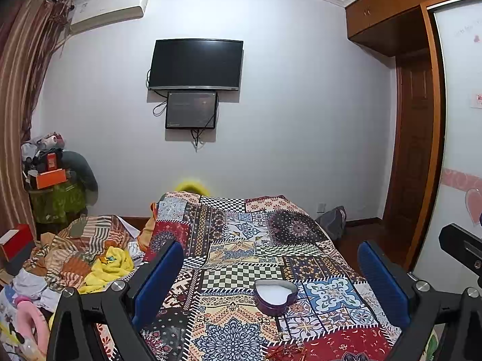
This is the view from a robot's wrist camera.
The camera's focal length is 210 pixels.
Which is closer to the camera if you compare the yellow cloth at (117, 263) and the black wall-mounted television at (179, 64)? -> the yellow cloth
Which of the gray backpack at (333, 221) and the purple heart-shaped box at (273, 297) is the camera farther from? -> the gray backpack
